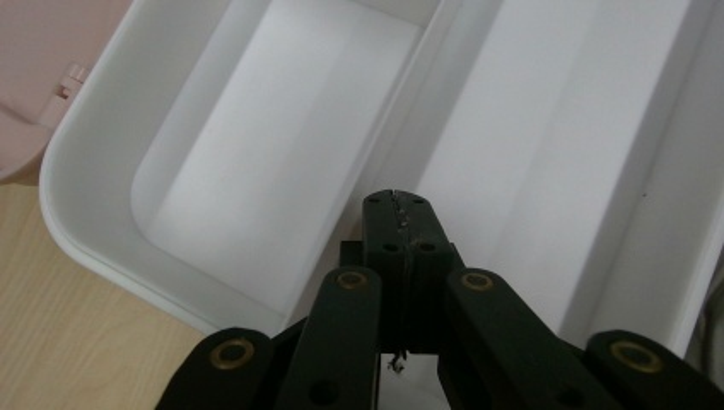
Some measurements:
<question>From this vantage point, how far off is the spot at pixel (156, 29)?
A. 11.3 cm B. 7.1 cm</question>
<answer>A. 11.3 cm</answer>
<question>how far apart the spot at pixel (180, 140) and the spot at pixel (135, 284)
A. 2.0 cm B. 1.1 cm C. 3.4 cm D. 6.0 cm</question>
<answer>D. 6.0 cm</answer>
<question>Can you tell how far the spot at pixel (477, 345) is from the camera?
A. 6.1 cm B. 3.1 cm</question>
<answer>A. 6.1 cm</answer>
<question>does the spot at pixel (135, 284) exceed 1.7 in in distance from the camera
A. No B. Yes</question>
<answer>B. Yes</answer>
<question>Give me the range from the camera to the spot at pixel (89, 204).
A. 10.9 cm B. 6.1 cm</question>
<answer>A. 10.9 cm</answer>
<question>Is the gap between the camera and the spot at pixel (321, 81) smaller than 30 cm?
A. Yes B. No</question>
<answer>A. Yes</answer>
